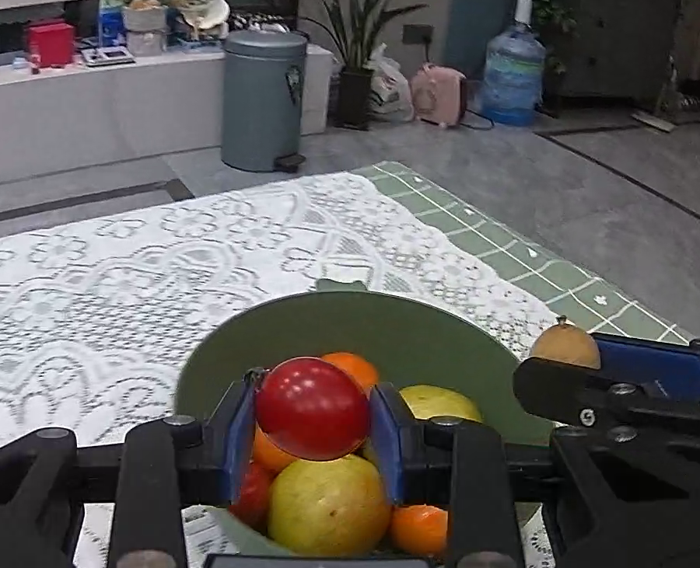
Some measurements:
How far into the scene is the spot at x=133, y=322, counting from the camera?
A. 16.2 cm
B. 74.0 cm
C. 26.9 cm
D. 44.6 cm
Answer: D
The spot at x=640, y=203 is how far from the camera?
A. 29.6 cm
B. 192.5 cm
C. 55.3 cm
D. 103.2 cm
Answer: B
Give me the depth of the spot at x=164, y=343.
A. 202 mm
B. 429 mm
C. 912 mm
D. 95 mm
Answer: B
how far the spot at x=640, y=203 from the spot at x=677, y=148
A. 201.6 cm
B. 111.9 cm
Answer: B
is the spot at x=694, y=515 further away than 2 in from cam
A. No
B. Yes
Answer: B
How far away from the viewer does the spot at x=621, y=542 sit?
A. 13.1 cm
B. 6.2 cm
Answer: B
